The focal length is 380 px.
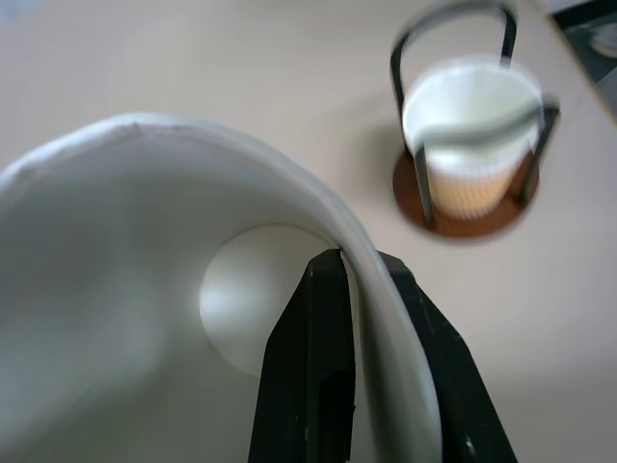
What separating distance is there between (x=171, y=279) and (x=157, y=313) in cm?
1.1

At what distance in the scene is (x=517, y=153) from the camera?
7.82 inches

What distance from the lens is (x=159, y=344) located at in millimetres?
115

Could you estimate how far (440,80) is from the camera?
228 millimetres

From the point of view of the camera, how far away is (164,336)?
11.8 cm

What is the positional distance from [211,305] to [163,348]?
23 millimetres

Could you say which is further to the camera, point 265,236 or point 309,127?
point 309,127

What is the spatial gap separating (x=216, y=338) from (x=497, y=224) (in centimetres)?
20.4

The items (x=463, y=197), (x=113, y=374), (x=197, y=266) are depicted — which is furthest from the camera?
(x=463, y=197)

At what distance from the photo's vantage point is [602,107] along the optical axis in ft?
0.872

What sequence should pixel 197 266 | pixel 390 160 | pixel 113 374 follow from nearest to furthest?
pixel 113 374, pixel 197 266, pixel 390 160

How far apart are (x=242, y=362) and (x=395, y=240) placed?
6.98 inches

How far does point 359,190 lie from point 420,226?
0.058m

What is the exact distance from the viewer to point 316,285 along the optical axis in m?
0.072

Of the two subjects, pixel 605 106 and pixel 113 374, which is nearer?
pixel 113 374

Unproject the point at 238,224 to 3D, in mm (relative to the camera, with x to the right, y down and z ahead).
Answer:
(-22, -3, 121)

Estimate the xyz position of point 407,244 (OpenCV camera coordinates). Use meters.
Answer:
(0.072, 0.008, 0.274)

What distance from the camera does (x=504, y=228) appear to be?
0.820 feet

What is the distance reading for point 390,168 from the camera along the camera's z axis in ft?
0.975

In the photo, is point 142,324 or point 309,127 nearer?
point 142,324

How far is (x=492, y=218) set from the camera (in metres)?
0.254

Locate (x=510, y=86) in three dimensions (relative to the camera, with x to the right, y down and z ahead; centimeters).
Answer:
(11.5, -8.3, 21.1)

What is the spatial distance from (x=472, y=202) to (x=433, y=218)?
0.106ft
